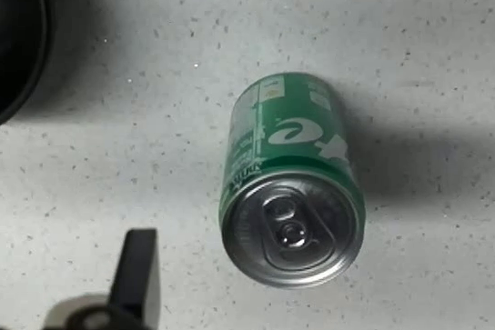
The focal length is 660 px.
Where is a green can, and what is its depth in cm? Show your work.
Position in the image: (293, 198)
Opposite edges: (224, 180), (355, 180)
Span in the image = 355 - 224 = 131 px
True span ≈ 5.0 cm
Distance = focal length × true span / span in the image = 660 × 5.0 / 131 = 25.2 cm
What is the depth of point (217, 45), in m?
0.325
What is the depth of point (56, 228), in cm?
38.5
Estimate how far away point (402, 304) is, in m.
0.393
